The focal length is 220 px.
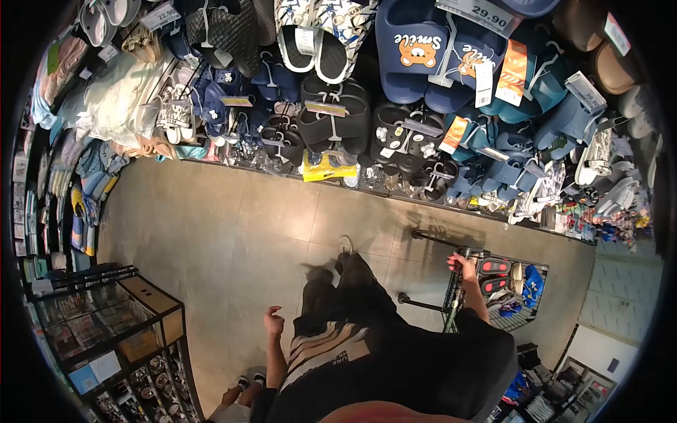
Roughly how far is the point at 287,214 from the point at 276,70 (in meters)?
1.106

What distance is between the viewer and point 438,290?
1.491 m

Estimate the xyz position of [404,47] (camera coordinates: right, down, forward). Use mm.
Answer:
(92, -228, 242)

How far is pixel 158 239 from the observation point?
5.470ft

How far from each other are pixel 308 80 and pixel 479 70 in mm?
485

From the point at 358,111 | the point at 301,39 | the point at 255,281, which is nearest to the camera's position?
the point at 301,39

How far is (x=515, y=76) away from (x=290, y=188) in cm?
150.1

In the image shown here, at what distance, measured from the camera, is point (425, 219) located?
1.564 metres

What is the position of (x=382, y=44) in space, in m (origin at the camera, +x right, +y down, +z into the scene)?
(0.067, -0.259, 0.272)

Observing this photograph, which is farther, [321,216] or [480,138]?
[321,216]

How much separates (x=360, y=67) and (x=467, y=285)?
2.526 ft

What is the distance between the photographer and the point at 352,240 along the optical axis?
1.580 meters

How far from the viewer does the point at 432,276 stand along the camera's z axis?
152.4 centimetres

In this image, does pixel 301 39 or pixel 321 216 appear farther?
pixel 321 216

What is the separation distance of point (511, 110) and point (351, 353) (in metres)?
0.639

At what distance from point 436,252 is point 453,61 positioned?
1509 mm

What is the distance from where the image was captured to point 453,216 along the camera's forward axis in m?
1.522

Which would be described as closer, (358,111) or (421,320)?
(358,111)

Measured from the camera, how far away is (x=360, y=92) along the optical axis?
581 millimetres

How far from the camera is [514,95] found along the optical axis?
28.7 centimetres

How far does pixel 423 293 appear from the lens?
1507 millimetres

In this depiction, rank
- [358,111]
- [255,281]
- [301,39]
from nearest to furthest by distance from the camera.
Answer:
[301,39], [358,111], [255,281]

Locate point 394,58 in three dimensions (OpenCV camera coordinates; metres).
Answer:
(0.083, -0.225, 0.267)
